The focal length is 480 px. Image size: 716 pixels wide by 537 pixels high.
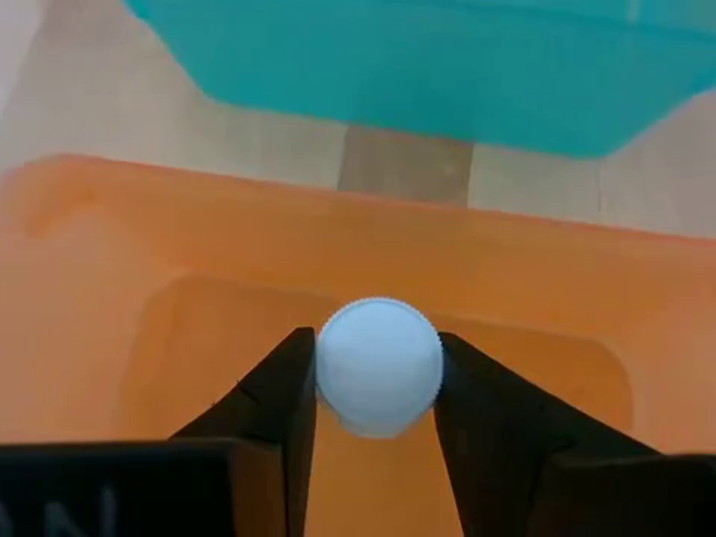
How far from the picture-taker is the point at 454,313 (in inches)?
6.44

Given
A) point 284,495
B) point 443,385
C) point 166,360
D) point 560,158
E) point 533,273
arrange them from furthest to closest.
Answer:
point 560,158 → point 166,360 → point 533,273 → point 443,385 → point 284,495

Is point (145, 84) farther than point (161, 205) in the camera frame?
Yes

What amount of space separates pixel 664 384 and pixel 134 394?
0.557 feet

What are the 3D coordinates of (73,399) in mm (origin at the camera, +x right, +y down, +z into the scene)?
(-80, 37, 131)

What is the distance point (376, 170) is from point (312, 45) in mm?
53

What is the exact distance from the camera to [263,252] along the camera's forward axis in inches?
5.57

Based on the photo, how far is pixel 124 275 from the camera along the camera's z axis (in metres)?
0.138

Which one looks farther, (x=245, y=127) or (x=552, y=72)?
(x=245, y=127)

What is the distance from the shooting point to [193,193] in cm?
10.9

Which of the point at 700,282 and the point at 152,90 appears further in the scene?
the point at 152,90

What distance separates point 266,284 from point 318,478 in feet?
0.212

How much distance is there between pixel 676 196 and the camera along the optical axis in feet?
0.579

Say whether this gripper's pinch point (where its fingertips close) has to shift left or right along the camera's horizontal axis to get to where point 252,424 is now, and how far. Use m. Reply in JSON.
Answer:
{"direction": "left", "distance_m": 0.020}

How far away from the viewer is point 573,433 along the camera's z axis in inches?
2.41

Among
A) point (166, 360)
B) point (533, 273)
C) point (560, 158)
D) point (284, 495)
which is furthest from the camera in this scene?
point (560, 158)

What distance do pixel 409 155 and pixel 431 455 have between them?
10.6cm

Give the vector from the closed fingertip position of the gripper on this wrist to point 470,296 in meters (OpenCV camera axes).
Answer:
(0.031, -0.011, 0.048)

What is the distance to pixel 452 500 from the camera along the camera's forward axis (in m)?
0.147

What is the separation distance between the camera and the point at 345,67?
153mm

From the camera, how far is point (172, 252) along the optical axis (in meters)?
0.141

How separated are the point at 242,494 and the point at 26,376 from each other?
0.104 meters

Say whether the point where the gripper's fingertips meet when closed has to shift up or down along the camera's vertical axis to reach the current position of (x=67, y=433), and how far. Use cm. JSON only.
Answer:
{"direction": "down", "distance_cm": 2.6}

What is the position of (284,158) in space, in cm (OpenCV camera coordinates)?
(-2.9, -4.2, 18.4)

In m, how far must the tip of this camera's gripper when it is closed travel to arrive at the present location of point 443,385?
0.021

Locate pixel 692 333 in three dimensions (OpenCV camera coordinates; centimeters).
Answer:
(8.8, 1.7, 13.0)

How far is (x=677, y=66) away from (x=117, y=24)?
0.693 feet
